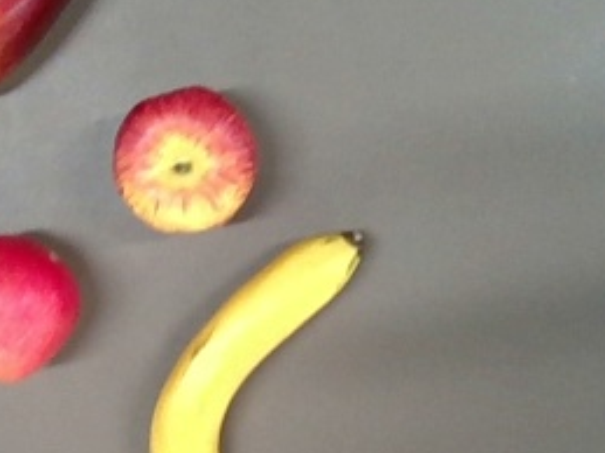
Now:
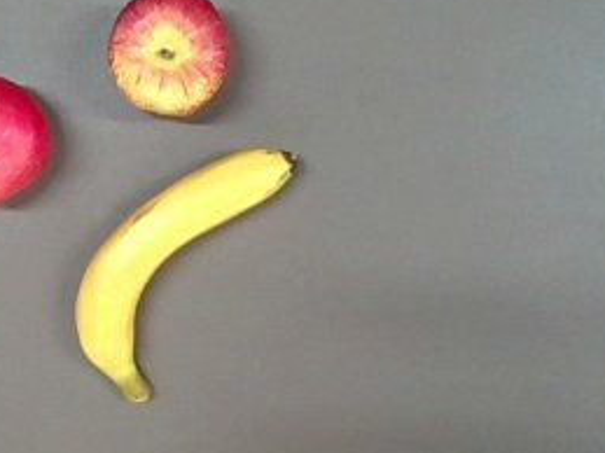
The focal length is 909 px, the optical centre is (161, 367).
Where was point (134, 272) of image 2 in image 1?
[207, 409]
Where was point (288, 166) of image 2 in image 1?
[354, 250]
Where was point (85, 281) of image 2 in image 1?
[154, 432]
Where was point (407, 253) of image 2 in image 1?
[519, 308]
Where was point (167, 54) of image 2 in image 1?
[182, 169]
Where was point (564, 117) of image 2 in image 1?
out of view
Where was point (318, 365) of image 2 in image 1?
out of view
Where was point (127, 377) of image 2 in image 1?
out of view
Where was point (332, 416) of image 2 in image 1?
out of view
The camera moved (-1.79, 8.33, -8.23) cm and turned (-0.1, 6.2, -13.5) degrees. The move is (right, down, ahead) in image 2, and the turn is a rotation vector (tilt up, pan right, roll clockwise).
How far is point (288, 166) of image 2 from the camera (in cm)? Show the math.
Match in image 1: (354, 250)
Lens distortion: small
Without the rotation = (354, 250) rotated by (0.1, -6.2, 13.5) degrees = (276, 287)
Parallax in y = 287 − 166 = 121 px
Pixels from centre = 287 − 367 = -80 px
Depth = (focal length × move down − pixels from centre × move ahead) / parallax = (909 × 8.33 − (-80) × (-8.23)) / 121 = (7571.97 − 658.4) / 121 = 6913.57 / 121 = 57.1 cm
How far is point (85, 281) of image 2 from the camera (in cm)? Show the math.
Match in image 1: (154, 432)
Lens distortion: small
Without the rotation = (154, 432) rotated by (0.1, -6.2, 13.5) degrees = (41, 416)
Parallax in y = 416 − 281 = 135 px
Pixels from centre = 416 − 367 = 49 px
Depth = (focal length × move down − pixels from centre × move ahead) / parallax = (909 × 8.33 − 49 × (-8.23)) / 135 = (7571.97 − (-403.27)) / 135 = 7975.24 / 135 = 59.1 cm
